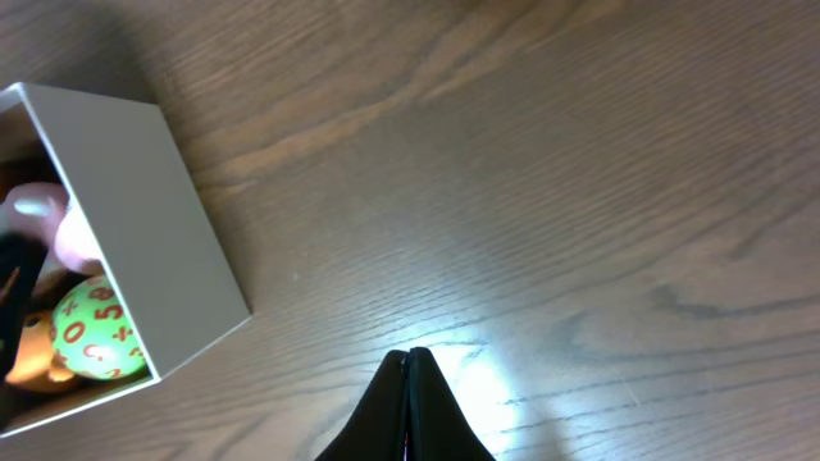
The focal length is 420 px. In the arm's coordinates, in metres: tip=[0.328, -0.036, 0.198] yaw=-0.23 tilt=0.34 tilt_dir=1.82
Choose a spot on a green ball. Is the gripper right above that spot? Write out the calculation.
Green ball: pixel (95, 341)
Spot straight below the gripper: (455, 241)
Offset right in the image ~ -0.210 m
Offset up in the image ~ -0.053 m
Image right, in the arm's axes = (cos(yaw), sin(yaw)) = (cos(-0.23), sin(-0.23)) = (0.974, -0.228)
Image up, in the arm's axes = (-sin(yaw), cos(yaw)) = (0.228, 0.974)
Move = offset right * image right + offset up * image up = -0.210 * (0.974, -0.228) + (-0.053) * (0.228, 0.974) = (-0.217, -0.004) m
Target = tip + move = (0.328, -0.036) + (-0.217, -0.004) = (0.111, -0.040) m
Distance to move = sqrt((-0.217)**2 + (-0.004)**2) = 0.217 m
Lined up (within 0.02 m)? 0.217 >= 0.02, so no
